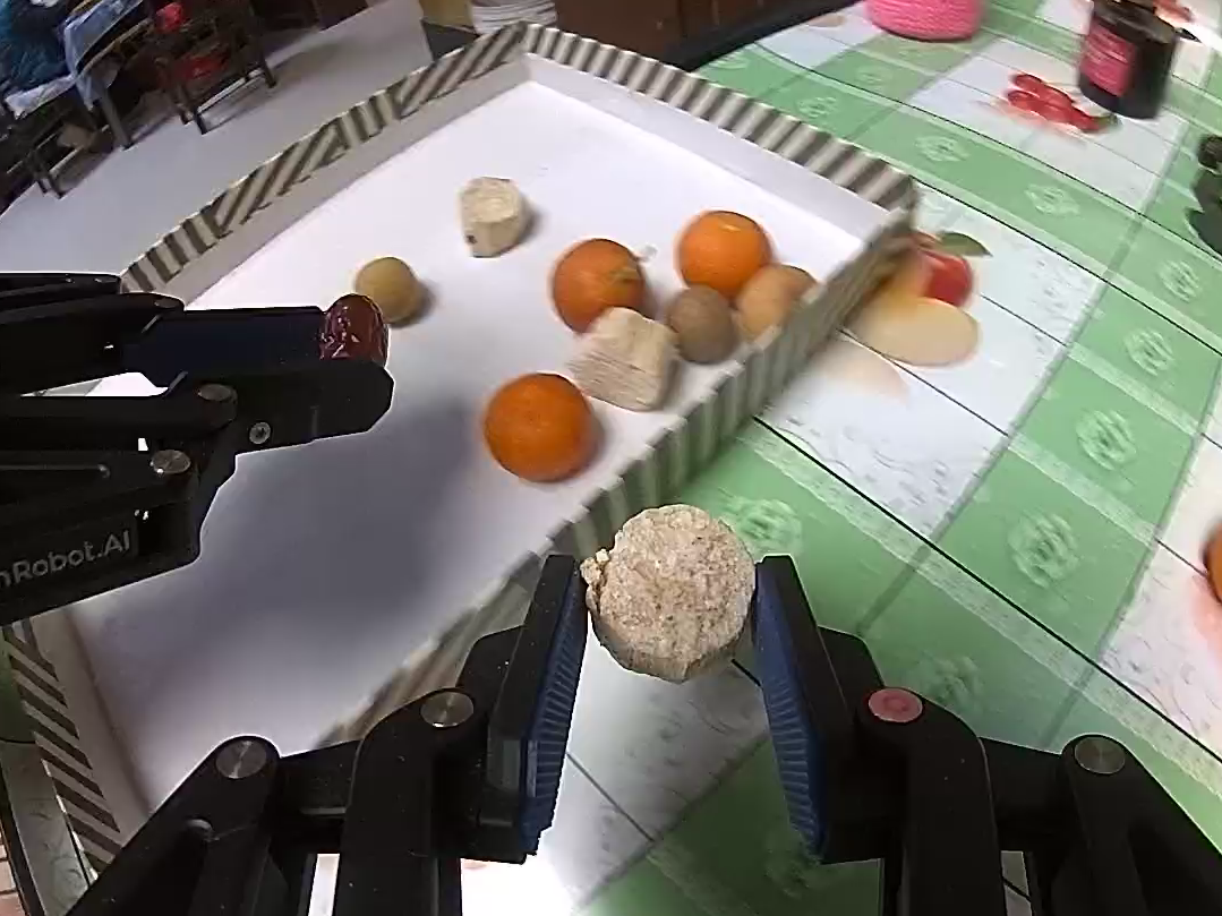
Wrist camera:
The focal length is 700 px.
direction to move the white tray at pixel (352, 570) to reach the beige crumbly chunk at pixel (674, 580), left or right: right
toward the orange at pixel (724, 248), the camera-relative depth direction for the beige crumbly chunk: farther
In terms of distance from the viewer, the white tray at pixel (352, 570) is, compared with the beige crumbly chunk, farther.
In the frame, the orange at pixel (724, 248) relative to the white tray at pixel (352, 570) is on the right.
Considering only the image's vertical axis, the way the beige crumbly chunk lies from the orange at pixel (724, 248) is down.
